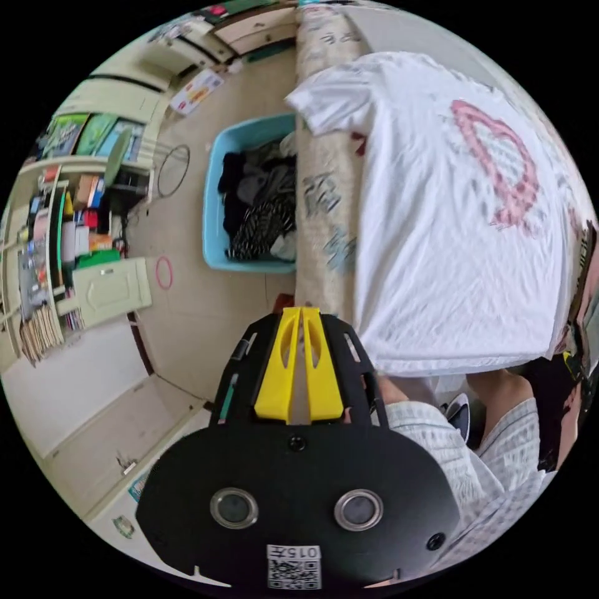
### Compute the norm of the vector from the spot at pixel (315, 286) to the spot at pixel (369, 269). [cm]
11.7

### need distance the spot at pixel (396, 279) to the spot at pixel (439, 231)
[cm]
14.0

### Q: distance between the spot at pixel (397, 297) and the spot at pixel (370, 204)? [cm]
18.0

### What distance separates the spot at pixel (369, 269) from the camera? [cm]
31.1

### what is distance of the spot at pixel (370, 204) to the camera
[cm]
27.6

